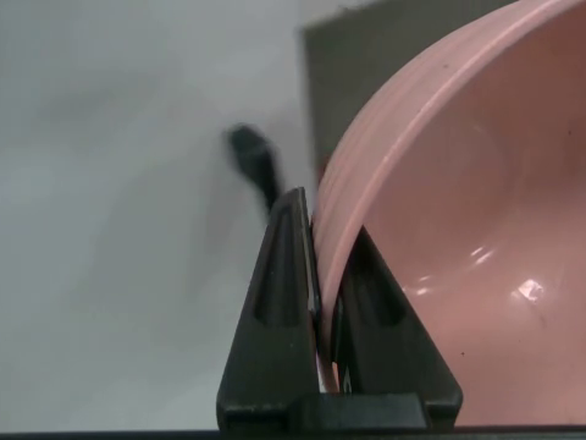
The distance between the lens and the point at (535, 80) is 12.2cm.
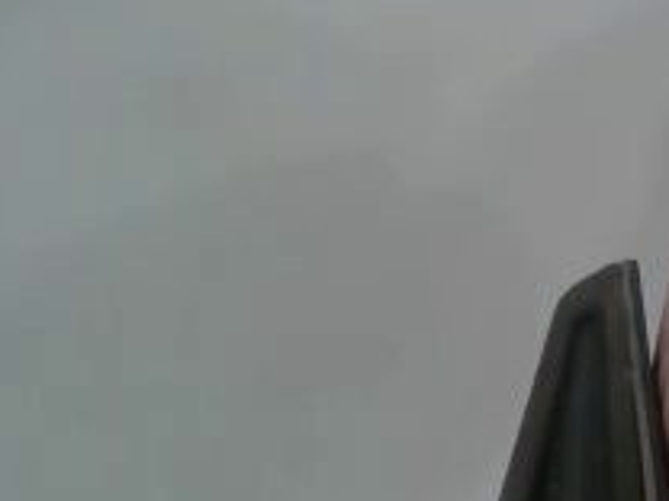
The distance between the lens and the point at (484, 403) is 27.9cm.
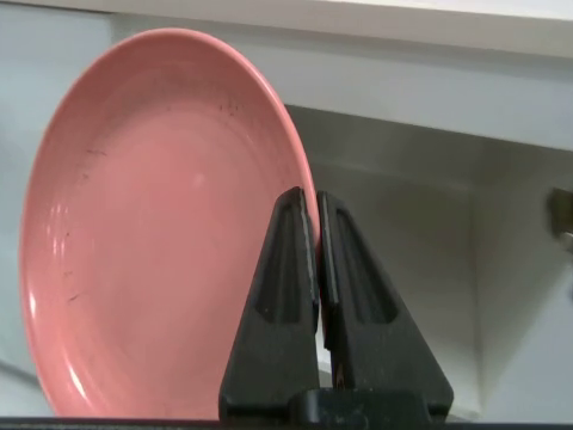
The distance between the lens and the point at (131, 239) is 19.1cm.
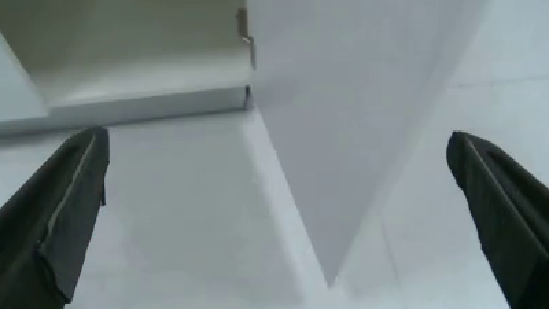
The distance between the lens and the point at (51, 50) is 81.1cm.
